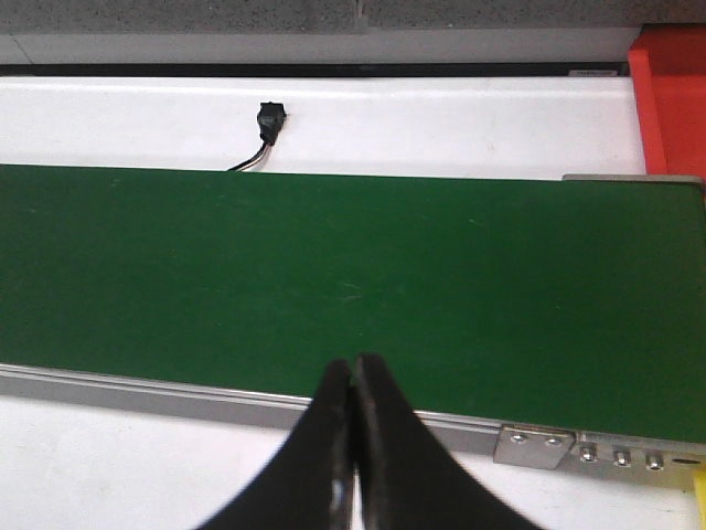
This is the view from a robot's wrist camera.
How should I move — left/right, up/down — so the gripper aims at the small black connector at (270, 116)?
75mm to the left / 15mm up
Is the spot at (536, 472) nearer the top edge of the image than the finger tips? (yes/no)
no
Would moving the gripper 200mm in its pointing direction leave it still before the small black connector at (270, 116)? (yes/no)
yes
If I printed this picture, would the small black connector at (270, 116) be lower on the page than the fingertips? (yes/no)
no
